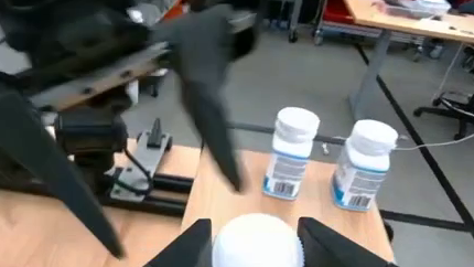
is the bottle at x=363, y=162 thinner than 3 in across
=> yes
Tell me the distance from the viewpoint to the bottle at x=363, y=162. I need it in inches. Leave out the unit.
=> 13.0
